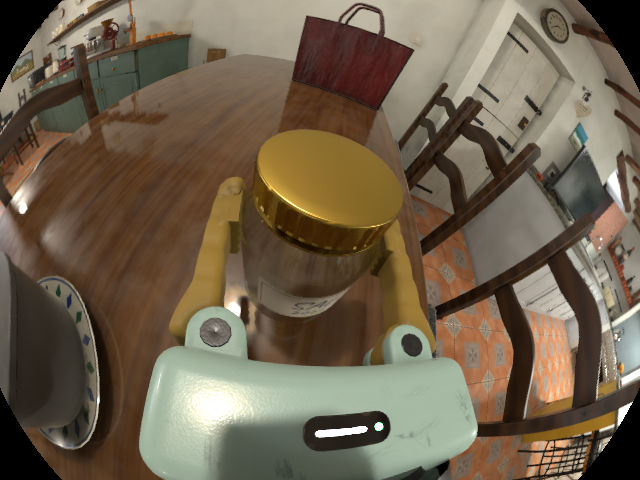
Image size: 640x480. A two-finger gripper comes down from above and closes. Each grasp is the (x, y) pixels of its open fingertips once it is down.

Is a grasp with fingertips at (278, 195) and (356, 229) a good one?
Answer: No

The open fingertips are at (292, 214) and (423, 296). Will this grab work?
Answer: No

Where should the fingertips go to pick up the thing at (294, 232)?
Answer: [[241, 184], [392, 242]]

